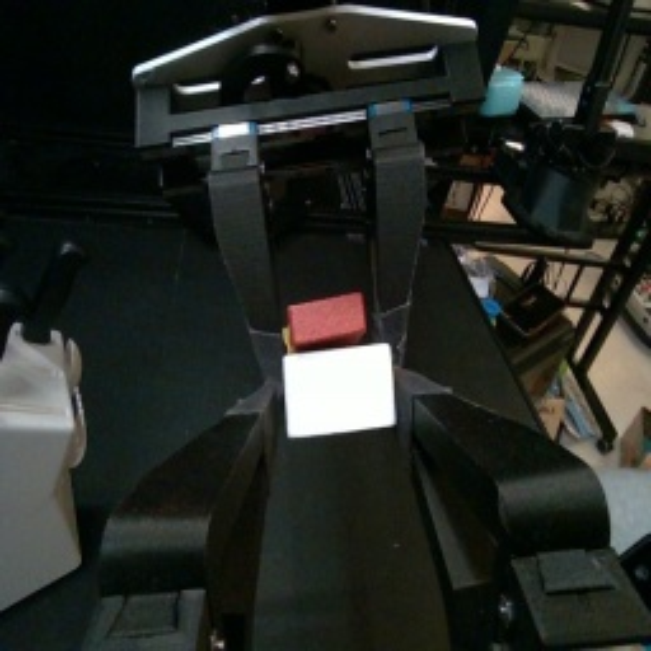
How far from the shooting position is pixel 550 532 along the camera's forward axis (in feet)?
0.235

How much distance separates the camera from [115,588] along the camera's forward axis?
0.224 ft

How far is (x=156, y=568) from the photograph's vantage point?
6.9 cm

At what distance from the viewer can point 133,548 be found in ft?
0.226

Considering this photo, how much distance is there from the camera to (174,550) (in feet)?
0.226

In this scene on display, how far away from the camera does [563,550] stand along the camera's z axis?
0.236 ft

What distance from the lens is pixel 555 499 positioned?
2.85 inches

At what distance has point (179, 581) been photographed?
2.71 inches
